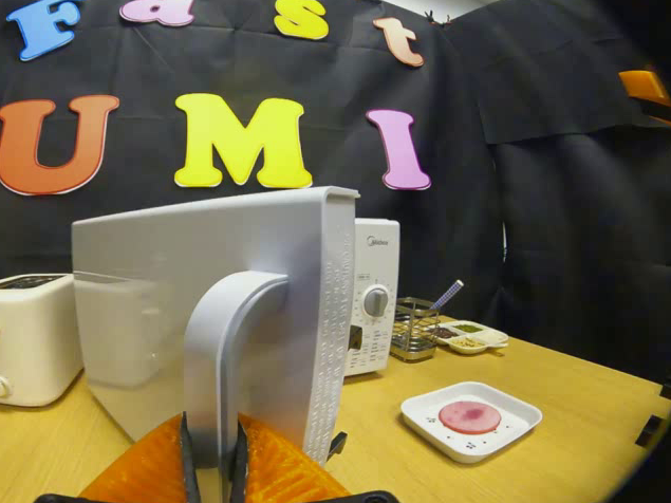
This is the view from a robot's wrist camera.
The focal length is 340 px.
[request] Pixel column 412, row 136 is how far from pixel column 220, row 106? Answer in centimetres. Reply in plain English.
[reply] 60.7 centimetres or so.
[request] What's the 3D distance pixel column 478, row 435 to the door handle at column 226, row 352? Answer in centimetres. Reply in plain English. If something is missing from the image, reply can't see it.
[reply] Just about 34.4 centimetres.
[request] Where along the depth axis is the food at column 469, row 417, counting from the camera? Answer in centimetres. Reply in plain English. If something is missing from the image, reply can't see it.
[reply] It's roughly 33.8 centimetres from the lens.
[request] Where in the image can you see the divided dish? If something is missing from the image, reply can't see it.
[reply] column 470, row 335
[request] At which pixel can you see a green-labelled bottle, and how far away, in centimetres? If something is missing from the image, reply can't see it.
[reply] can't see it
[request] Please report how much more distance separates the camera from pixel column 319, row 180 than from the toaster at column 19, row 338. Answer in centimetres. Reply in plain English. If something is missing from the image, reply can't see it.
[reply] Pixel column 319, row 180 sits 67.0 centimetres further back.
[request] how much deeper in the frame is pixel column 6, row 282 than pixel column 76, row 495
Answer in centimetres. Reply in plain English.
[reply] Something like 14.2 centimetres.
